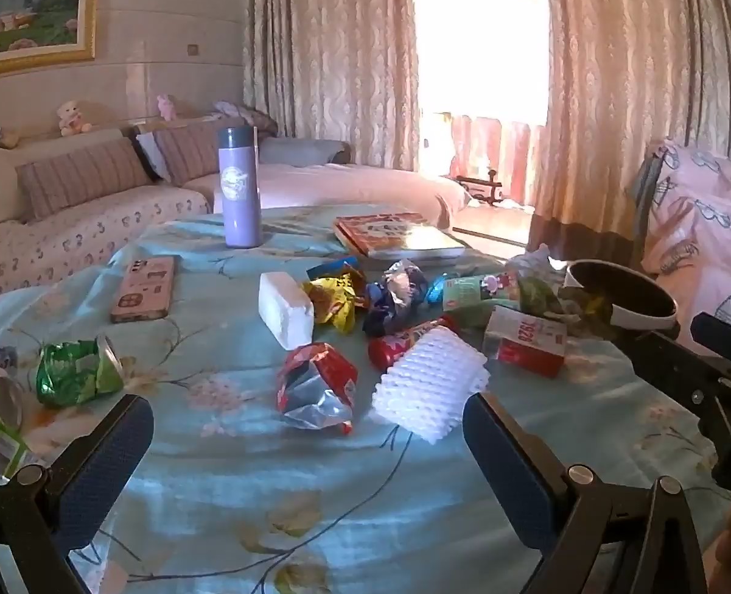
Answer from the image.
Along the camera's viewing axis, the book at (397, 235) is 58.3 cm out.
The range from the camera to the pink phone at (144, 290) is 42.0 cm.
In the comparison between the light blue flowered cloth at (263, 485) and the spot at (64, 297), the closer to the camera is the light blue flowered cloth at (263, 485).
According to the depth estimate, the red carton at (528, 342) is 32.7 cm from the camera.
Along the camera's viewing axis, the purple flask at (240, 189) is 53.7 cm out.
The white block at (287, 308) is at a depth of 33.2 cm.
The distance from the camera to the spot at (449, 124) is 336.0 cm.
